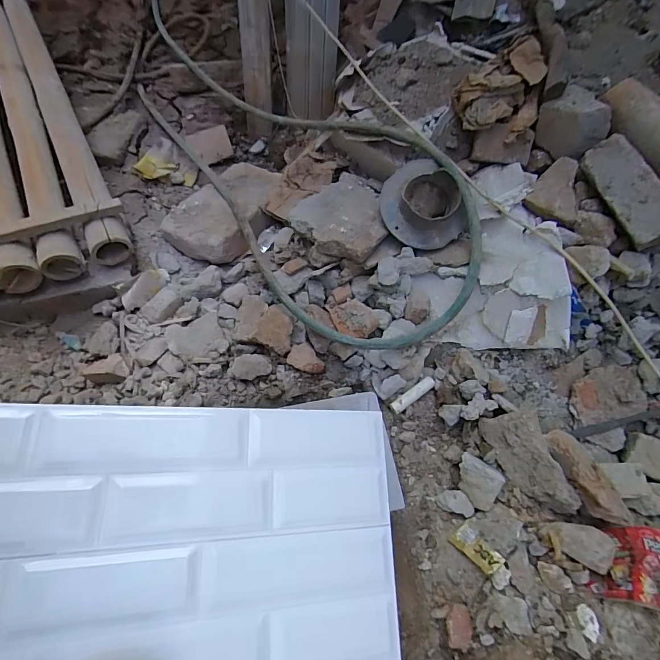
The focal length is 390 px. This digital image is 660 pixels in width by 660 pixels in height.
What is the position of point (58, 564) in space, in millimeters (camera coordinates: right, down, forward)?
(-273, 235, 392)

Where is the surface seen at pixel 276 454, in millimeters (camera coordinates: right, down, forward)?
(-68, 158, 497)

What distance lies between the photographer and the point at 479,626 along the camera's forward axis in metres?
0.563

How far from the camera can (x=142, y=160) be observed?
107.2cm

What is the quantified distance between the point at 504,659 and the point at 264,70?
4.336 ft

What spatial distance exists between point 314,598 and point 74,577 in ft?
0.843

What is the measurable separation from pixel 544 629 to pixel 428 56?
1.127 metres

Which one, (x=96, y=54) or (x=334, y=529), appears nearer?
(x=334, y=529)

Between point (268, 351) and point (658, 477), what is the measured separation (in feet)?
2.223

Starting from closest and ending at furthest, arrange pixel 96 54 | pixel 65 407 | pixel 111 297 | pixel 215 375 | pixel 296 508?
1. pixel 65 407
2. pixel 296 508
3. pixel 215 375
4. pixel 111 297
5. pixel 96 54

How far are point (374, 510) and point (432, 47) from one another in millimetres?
1029

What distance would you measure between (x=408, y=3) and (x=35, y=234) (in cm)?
108.5

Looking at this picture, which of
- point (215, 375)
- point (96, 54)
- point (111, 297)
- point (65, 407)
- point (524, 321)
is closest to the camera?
point (65, 407)

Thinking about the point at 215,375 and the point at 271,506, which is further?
the point at 215,375

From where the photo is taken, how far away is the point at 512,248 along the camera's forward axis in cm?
71.1

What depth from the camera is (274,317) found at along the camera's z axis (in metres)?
0.743

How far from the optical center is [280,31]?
4.767ft

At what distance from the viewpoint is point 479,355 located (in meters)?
0.734

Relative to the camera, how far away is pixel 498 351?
0.727 metres

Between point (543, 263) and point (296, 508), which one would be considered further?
point (543, 263)

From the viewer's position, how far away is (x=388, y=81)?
92.0cm

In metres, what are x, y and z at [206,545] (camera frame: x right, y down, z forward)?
(-0.139, 0.242, 0.439)

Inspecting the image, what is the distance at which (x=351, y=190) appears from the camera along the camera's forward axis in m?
0.826
